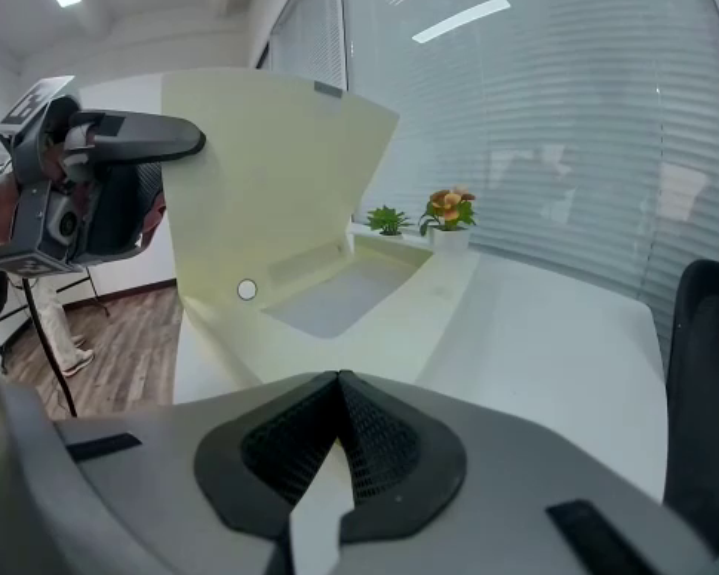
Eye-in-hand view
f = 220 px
The distance of the box at column 352, row 291 from the point at column 448, row 372 is about 17.2 centimeters.
The direct distance between the point at column 306, row 74 and the point at column 537, row 276 works out to 137.3 centimeters.
Weighing the point at column 458, row 368 against the box at column 352, row 291 for camera distance, the nearer is the point at column 458, row 368.
Relative to the camera, the point at column 476, row 211 is deeper than the point at column 230, row 89 by 37.2 centimeters.
The camera is separated from the point at column 448, row 372 by 19.5 centimeters.
The range from the camera to the point at column 537, row 276 is 35.2 centimeters.
Seen from the camera, the point at column 411, row 268 lies at a depth of 36.4 centimeters.
Measured point to point, the point at column 411, row 268 and the point at column 230, row 89 are 33.1 centimeters apart.
